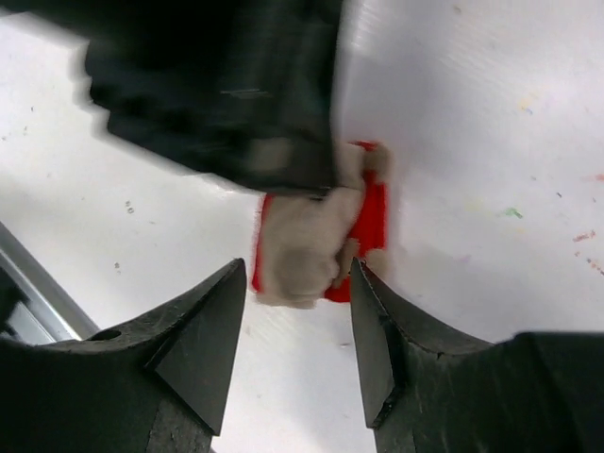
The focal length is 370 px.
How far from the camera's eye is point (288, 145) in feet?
0.340

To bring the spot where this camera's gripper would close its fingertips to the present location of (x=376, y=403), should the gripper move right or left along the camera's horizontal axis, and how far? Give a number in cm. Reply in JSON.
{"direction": "right", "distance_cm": 2.1}

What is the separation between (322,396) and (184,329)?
0.483 ft

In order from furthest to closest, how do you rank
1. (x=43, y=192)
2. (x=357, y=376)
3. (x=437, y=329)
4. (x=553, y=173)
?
(x=43, y=192) > (x=357, y=376) > (x=553, y=173) > (x=437, y=329)

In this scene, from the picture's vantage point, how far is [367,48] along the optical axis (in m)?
0.196

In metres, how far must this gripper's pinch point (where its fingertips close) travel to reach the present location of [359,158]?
0.065

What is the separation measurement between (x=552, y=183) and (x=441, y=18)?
9.8 centimetres

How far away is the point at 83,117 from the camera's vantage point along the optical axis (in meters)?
0.258

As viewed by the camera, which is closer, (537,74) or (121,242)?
(537,74)

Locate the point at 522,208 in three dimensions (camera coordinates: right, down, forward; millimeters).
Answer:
(101, -8, 174)

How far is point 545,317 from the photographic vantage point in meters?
0.171

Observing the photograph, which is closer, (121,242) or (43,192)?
(121,242)

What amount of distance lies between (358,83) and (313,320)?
13.1 centimetres

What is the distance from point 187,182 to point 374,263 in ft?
0.414

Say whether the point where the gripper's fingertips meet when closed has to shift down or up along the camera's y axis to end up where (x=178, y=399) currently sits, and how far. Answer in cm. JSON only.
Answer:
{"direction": "down", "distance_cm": 1.8}

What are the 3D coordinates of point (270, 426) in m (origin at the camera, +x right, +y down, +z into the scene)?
(-0.023, 0.117, 0.215)

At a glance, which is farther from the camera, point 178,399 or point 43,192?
point 43,192

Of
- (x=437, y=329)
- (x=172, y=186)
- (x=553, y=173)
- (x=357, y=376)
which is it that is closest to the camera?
(x=437, y=329)

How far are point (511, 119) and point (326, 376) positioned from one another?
0.532 ft

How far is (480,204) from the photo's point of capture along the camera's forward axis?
0.590ft

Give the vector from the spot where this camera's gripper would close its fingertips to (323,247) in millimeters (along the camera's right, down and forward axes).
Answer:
(11, -8, 21)

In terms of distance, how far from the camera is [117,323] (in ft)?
0.818

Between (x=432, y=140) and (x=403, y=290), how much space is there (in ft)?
0.255

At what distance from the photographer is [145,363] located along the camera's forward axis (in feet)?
0.205

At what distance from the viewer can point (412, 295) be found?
0.622 ft

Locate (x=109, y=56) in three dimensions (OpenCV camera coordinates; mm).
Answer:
(-59, -49, 108)

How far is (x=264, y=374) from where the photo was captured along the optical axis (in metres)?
0.215
